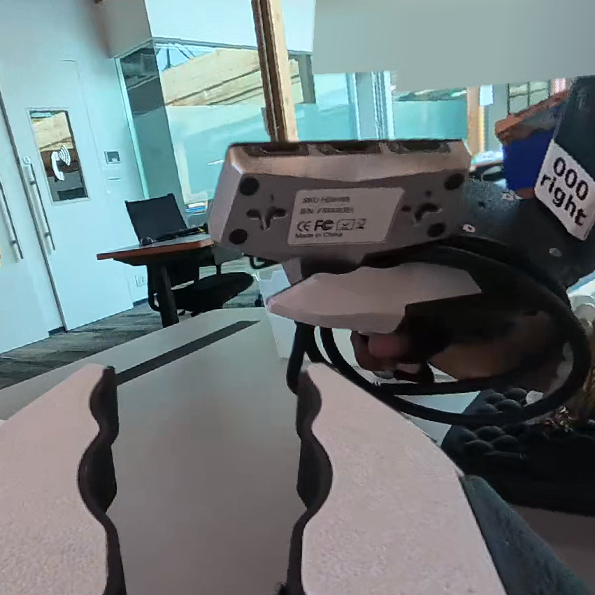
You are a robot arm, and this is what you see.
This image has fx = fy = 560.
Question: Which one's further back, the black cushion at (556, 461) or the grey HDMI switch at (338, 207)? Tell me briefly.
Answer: the black cushion

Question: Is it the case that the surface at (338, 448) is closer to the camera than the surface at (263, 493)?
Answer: Yes

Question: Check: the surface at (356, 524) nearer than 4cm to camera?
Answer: No

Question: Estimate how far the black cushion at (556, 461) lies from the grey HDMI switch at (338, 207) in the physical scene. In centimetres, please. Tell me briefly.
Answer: Around 18.7cm, point to point.

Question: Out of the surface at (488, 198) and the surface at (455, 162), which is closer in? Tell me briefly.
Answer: The surface at (455, 162) is nearer the lens.

